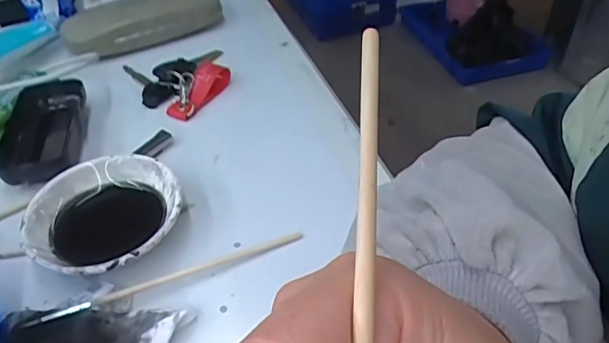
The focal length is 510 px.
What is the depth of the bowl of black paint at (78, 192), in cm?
32.1
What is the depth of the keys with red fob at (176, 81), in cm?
44.9
